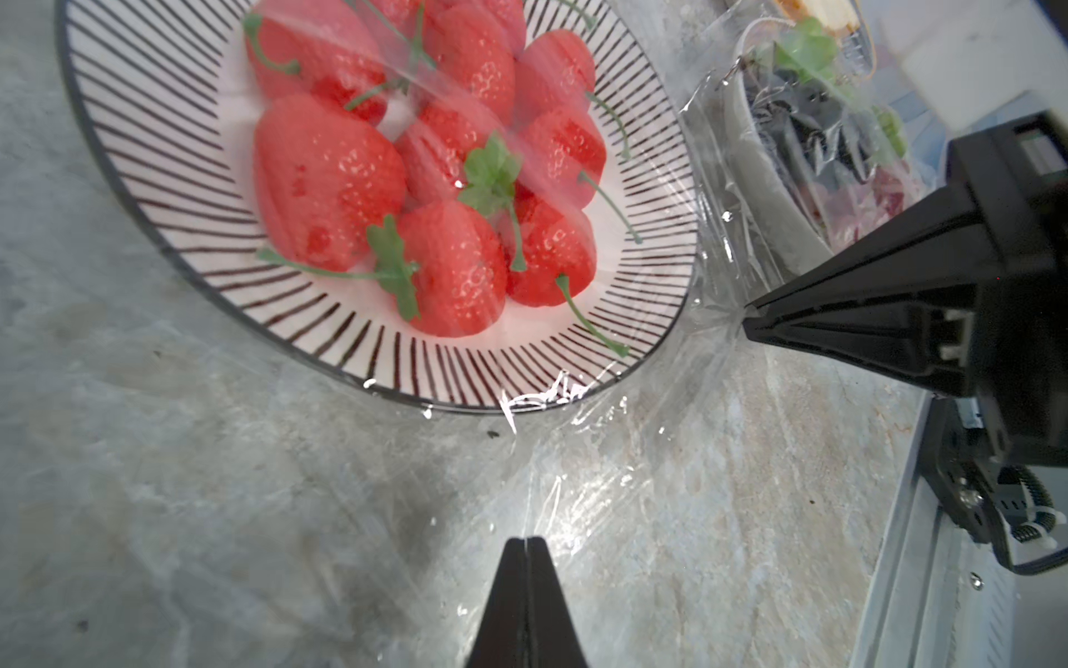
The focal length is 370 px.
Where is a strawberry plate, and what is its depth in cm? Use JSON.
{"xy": [172, 91], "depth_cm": 9.8}
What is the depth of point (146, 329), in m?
0.103
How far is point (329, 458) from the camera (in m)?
0.113
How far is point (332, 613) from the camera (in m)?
0.104
